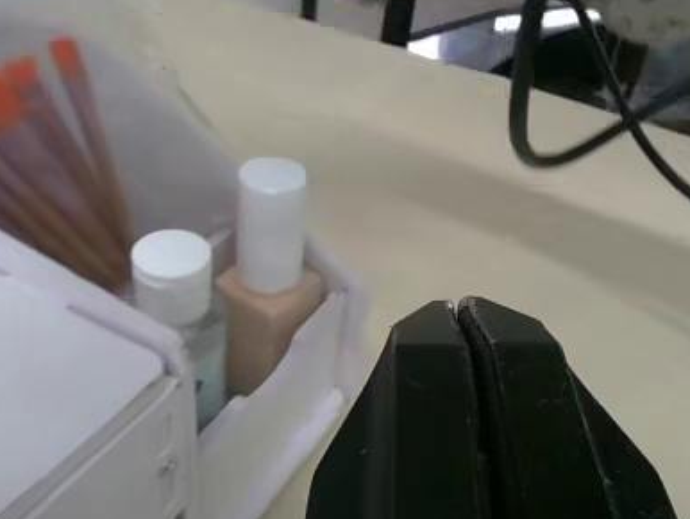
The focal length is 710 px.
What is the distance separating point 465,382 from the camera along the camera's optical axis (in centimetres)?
6.9

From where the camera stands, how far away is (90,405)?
0.528 feet

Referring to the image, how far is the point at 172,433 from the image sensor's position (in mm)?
175

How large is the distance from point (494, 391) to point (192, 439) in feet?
0.439

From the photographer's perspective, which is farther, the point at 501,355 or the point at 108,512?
the point at 108,512

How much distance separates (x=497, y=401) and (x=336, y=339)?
225mm

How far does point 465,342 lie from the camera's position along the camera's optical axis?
77mm

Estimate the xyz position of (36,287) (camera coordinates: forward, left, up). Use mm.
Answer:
(187, 80, -7)

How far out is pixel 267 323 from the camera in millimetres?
258

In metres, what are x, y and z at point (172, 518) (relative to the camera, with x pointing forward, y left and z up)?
(0.191, 0.046, -0.069)

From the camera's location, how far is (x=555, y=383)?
0.227ft

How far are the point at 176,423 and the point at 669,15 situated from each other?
0.211m

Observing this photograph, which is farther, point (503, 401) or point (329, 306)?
point (329, 306)

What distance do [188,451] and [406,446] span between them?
0.136 m

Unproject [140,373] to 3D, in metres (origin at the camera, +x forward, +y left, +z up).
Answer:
(0.170, 0.049, -0.027)

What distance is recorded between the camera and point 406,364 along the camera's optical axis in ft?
0.235

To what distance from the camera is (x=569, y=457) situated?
0.062m

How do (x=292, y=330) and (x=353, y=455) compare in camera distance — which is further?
(x=292, y=330)

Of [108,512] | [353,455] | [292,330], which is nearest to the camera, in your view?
[353,455]

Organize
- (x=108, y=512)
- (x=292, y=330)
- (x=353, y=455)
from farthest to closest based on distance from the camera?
(x=292, y=330) > (x=108, y=512) > (x=353, y=455)

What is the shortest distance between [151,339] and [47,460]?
37 millimetres

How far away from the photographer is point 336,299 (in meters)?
0.281

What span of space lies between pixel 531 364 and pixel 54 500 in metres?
0.110
